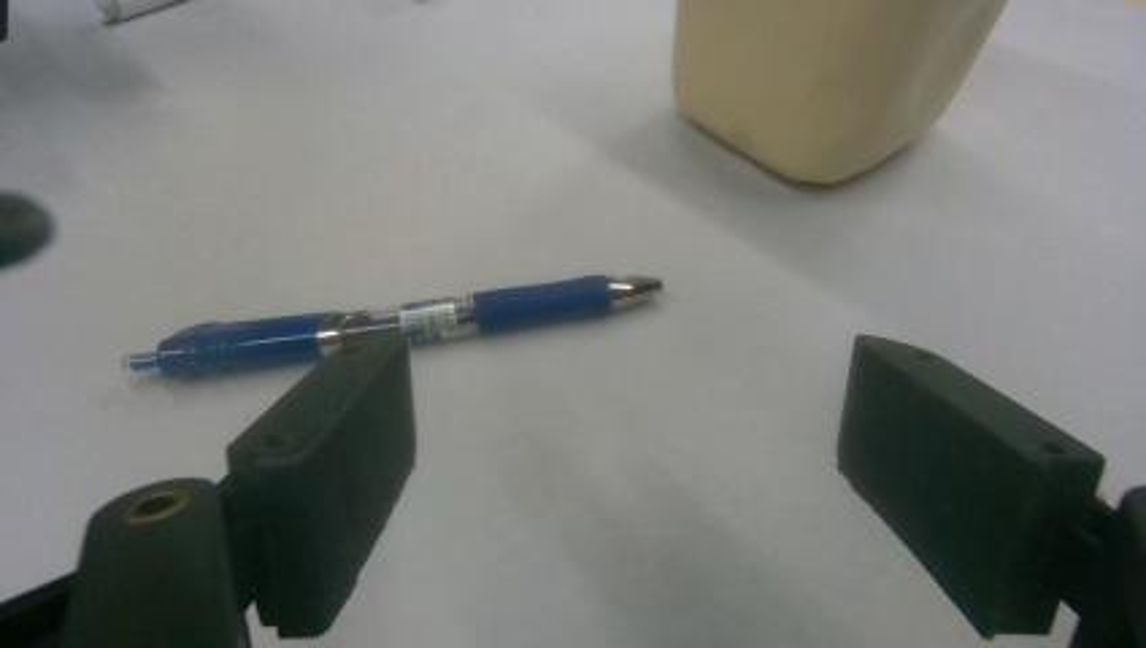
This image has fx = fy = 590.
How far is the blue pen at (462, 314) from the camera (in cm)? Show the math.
Real size ≈ 14.9 cm
Endpoints: (124, 360), (660, 288)
Size in pixels = sqrt((660 - 124)^2 + (360 - 288)^2) = 541 px
Depth = focal length * real size / size in pixels = 590 * 14.9 / 541 = 16.2 cm
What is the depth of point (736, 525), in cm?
13.4
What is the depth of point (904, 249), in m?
0.187
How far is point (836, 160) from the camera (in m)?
0.188
